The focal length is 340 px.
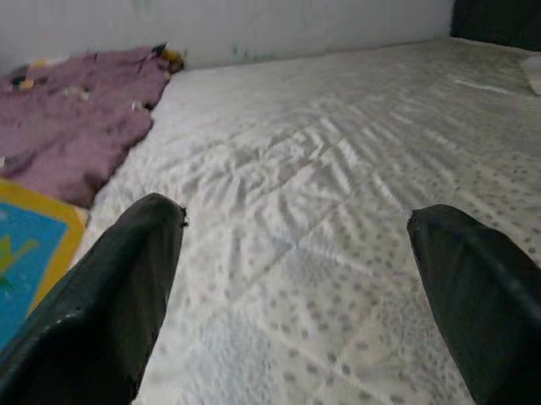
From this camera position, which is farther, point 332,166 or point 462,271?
point 332,166

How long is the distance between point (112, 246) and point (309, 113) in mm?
710

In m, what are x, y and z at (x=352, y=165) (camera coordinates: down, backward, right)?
(-0.051, -0.510, 0.123)

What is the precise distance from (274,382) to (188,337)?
82mm

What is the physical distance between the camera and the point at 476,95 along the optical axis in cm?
74.5

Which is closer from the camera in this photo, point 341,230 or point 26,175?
point 341,230

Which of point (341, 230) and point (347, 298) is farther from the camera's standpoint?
point (341, 230)

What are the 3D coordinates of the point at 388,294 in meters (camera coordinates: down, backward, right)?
(0.081, -0.297, 0.102)

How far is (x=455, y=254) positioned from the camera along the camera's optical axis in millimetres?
79

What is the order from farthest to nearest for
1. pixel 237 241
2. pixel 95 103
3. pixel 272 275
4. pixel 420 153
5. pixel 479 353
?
1. pixel 95 103
2. pixel 420 153
3. pixel 237 241
4. pixel 272 275
5. pixel 479 353

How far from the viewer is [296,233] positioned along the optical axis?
384 mm

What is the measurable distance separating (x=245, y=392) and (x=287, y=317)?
0.069 meters

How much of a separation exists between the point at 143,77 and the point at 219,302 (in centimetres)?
105.0

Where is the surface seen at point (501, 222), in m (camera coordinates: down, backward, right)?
(0.023, -0.364, 0.245)

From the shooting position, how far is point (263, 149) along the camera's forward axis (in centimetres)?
59.8

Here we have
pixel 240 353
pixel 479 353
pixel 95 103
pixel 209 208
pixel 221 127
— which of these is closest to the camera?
pixel 479 353

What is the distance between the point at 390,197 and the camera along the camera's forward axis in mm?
425

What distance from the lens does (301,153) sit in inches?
22.35

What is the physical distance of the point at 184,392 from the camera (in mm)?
242

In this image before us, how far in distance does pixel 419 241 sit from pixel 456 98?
2.530 feet

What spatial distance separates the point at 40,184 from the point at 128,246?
1.717 ft

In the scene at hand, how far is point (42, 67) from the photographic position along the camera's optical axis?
1.220 meters

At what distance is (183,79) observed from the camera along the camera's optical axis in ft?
3.940
